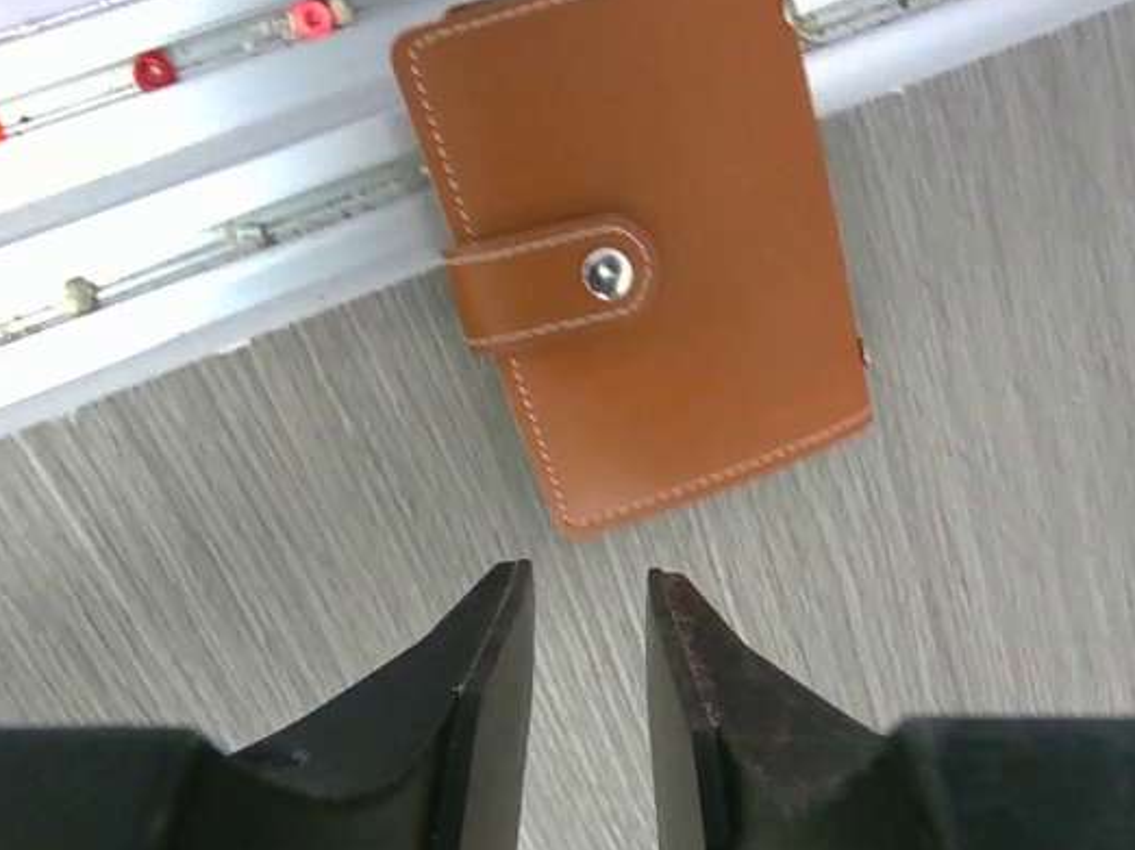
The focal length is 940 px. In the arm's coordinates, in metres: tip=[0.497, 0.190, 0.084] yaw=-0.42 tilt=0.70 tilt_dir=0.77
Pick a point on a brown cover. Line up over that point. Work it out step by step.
Brown cover: at (605, 92)
Going straight down, the gripper lands at: (499, 495)
Error right in the image ≈ 0.019 m
Error up in the image ≈ 0.083 m
Image right, in the arm's axes = (cos(yaw), sin(yaw)) = (cos(-0.42), sin(-0.42)) = (0.913, -0.408)
Image up, in the arm's axes = (-sin(yaw), cos(yaw)) = (0.408, 0.913)
Move = error right × image right + error up × image up = 0.019 × (0.913, -0.408) + 0.083 × (0.408, 0.913) = (0.051, 0.068) m
New position = tip + move = (0.497, 0.190) + (0.051, 0.068) = (0.548, 0.258) m
Length of the move = √(0.051² + 0.068²) = 0.085 m
Lined up before moving (within 0.02 m)? 0.085 ≥ 0.02, so no
